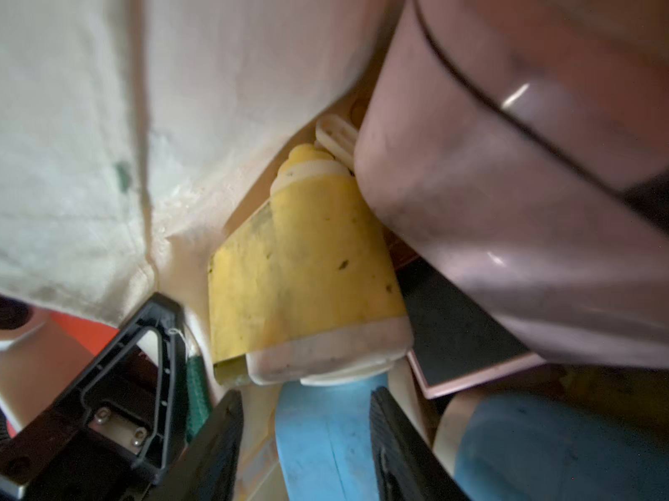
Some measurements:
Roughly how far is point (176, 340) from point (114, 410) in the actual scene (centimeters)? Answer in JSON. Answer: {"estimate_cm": 5.3}
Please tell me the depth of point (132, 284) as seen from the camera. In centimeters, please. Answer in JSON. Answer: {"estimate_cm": 11.6}
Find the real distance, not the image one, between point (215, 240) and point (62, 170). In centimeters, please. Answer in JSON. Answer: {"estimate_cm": 6.9}
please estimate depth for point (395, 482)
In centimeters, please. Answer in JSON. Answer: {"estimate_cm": 8.3}
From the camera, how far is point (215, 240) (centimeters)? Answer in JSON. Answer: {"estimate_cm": 12.3}
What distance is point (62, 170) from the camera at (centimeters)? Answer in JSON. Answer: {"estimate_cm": 5.6}
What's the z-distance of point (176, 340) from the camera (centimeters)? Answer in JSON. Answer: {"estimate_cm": 11.9}
